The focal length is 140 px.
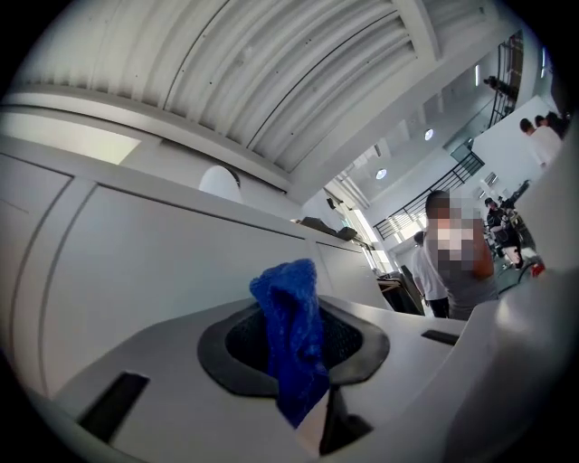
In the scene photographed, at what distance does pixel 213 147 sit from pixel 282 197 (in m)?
0.707

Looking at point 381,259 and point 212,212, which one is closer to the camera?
point 212,212

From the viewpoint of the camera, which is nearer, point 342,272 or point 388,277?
point 342,272

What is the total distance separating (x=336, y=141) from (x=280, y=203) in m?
0.707

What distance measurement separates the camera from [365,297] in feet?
0.856

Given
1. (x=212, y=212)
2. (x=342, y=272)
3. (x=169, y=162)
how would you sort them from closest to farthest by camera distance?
(x=212, y=212), (x=342, y=272), (x=169, y=162)

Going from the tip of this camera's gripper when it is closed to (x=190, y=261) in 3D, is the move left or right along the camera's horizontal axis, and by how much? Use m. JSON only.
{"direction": "left", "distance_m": 0.084}

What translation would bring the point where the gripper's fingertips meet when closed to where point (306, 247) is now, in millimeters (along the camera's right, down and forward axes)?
(18, -26, 102)

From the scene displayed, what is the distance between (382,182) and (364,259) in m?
6.430

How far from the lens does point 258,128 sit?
2.999 ft

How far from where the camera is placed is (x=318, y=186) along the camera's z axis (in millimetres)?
1246

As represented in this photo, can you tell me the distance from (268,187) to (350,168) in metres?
4.344

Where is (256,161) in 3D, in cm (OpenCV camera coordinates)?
(-26.6, -55.4, 101.4)

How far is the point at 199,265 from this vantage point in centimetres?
9.4

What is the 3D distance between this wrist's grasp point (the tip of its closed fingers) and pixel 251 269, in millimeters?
50

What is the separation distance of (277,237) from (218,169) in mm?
144

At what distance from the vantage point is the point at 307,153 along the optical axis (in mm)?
1197

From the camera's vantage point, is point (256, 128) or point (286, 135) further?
point (286, 135)

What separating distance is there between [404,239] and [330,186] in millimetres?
3868

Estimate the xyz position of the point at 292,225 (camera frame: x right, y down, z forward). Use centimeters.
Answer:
(0.5, -0.7, 21.7)

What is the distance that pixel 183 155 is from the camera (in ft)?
2.210

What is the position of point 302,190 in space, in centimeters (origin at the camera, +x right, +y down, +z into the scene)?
(12.4, -37.8, 125.9)

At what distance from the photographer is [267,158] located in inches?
46.08

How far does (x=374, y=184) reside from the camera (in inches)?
205.70

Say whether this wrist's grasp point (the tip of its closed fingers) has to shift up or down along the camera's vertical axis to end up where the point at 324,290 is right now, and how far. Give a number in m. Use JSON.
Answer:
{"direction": "down", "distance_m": 0.033}

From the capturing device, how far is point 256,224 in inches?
6.43

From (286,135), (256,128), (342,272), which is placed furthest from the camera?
(286,135)
